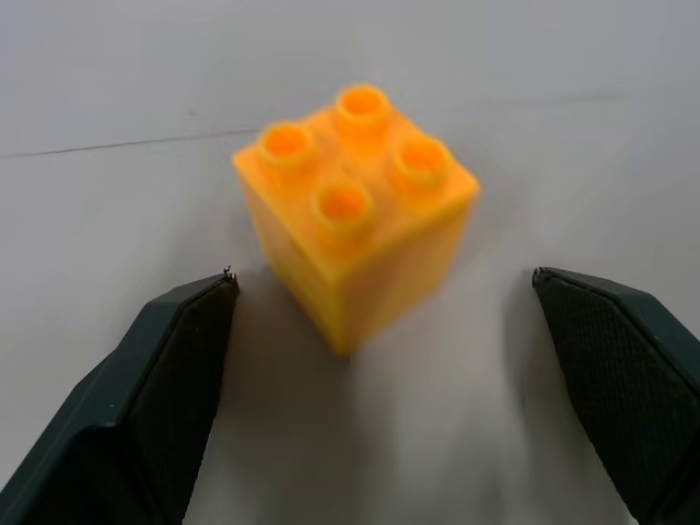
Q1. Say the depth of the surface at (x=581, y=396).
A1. Close to 7.9 cm.

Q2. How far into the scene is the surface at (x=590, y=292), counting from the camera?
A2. About 7.8 cm.

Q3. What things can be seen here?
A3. A toy block, two dark gripper fingers, a pale surface

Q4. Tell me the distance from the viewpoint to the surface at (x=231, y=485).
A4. Looks like 8.0 cm.

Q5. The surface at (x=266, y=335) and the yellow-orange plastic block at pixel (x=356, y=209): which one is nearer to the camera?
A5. Looks like the yellow-orange plastic block at pixel (x=356, y=209).

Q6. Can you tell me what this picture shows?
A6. A slightly blurry yellow-orange toy building block with four round studs sits above a pale surface, between the two dark fingers of a gripper.

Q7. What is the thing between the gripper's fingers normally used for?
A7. It is a toy brick that clicks together with others to build things.

